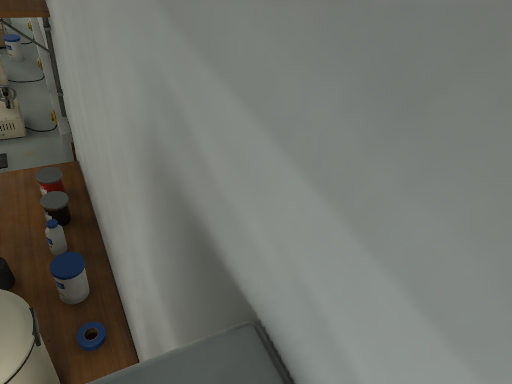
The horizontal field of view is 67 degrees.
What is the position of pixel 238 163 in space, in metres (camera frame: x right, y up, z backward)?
(-0.011, 0.018, -0.242)

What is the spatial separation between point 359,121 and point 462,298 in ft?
0.220

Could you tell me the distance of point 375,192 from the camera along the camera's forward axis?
5.58 inches

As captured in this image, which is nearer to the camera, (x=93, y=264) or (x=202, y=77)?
(x=202, y=77)

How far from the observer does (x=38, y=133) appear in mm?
2063

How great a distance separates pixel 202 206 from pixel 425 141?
0.228 metres

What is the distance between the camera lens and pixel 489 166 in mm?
102

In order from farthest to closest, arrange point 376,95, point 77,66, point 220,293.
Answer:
point 77,66 → point 220,293 → point 376,95

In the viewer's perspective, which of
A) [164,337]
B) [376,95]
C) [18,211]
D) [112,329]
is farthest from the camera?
[18,211]

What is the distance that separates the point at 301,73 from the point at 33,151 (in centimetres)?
211.9

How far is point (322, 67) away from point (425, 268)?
84mm

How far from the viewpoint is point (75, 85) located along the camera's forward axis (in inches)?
45.52

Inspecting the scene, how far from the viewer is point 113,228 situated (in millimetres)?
1033

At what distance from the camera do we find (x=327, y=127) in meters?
0.158

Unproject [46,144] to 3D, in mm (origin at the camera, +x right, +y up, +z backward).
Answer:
(-1078, 244, -2006)

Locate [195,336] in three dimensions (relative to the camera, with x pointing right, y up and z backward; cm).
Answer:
(-6.9, -16.5, -44.5)

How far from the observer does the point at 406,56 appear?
11.8cm

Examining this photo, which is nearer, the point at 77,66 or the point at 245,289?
the point at 245,289

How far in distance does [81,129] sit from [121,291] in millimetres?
550

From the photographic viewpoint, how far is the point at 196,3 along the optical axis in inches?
9.79

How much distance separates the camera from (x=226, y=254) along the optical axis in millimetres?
296

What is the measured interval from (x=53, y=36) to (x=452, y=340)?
1.850m

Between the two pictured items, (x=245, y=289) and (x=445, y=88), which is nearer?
(x=445, y=88)
